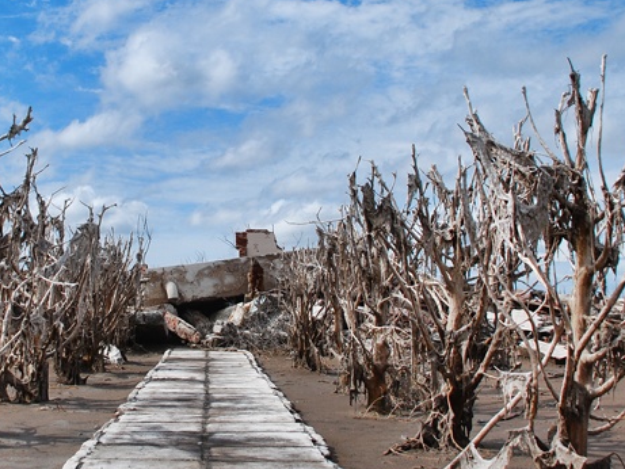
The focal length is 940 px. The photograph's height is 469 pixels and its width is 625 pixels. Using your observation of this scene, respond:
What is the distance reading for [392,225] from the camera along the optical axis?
9.66 metres

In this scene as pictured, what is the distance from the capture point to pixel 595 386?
533 cm

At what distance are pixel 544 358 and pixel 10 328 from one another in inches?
304

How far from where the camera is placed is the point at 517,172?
5.56 meters

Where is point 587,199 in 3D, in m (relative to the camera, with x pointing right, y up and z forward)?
(1.49, 0.19, 5.30)

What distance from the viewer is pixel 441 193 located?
343 inches

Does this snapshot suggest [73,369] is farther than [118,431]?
Yes

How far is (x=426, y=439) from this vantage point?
8616 mm

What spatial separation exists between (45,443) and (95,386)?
21.8 feet

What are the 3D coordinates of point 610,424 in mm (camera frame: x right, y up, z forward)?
(1555, -996, 5201)

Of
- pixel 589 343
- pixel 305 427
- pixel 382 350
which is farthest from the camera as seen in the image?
pixel 382 350

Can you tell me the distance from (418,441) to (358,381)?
3.59m

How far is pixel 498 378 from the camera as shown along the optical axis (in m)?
6.28

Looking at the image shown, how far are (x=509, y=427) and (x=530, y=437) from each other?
567cm

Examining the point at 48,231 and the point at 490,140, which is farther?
the point at 48,231

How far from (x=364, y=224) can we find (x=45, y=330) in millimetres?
4306

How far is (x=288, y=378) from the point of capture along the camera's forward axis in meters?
17.3

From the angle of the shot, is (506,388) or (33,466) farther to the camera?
(33,466)

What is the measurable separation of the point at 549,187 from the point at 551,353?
90 centimetres

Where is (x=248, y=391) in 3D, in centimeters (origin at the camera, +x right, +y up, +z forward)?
(-88, -212, 1282)

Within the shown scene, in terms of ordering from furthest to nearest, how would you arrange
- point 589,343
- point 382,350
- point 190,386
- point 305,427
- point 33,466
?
point 190,386 → point 382,350 → point 305,427 → point 33,466 → point 589,343

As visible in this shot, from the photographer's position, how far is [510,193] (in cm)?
534

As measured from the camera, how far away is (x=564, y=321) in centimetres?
530
